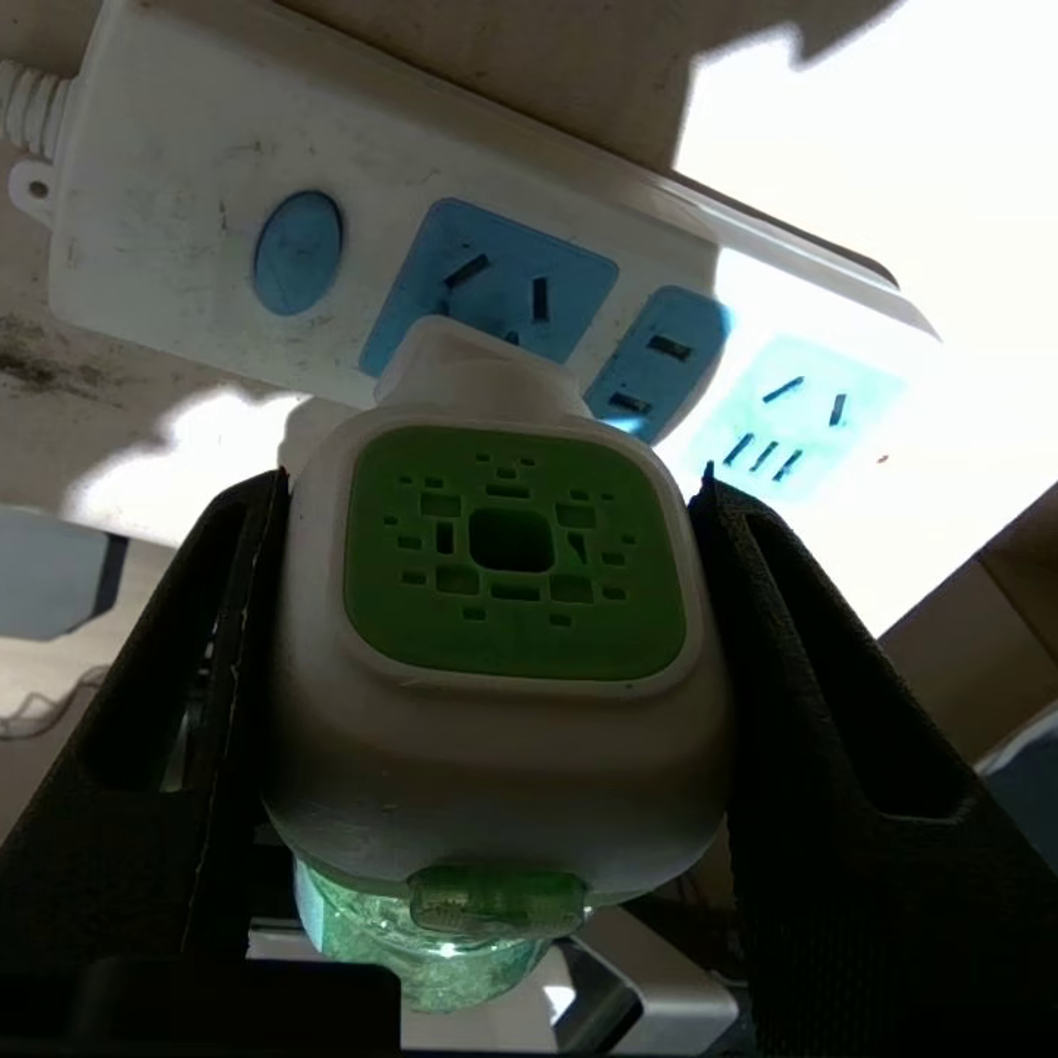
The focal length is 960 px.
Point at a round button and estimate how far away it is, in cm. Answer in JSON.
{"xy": [297, 253], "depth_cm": 15.6}
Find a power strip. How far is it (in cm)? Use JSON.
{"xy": [171, 206], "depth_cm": 15.0}
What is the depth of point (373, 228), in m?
0.156
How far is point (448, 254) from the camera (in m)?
0.159
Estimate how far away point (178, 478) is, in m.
0.222
